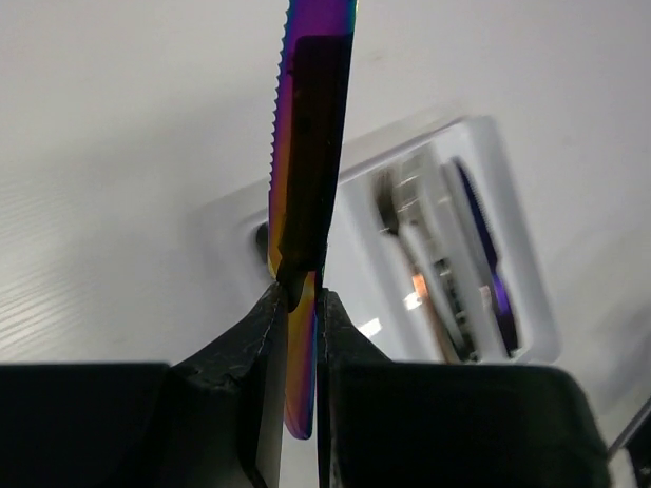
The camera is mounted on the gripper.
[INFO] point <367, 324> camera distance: 35.1 cm
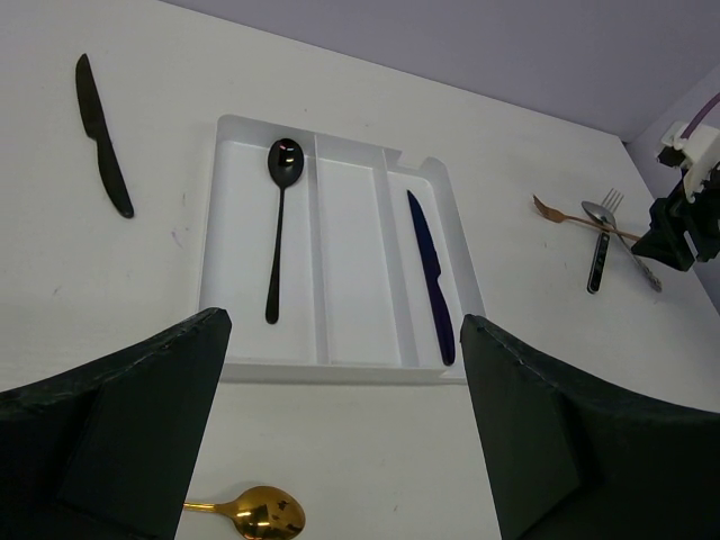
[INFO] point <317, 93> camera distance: 56.6 cm
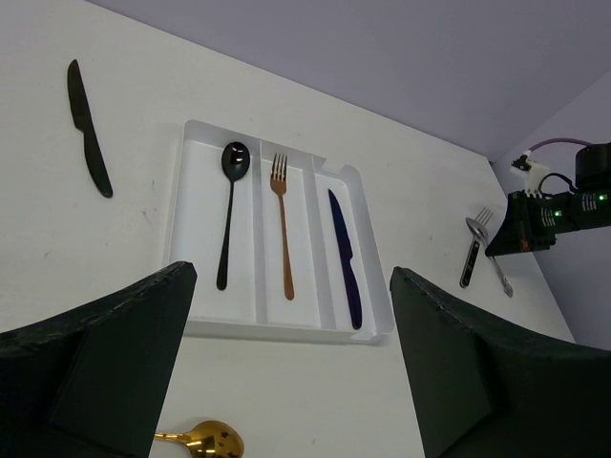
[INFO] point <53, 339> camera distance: 7.3 cm
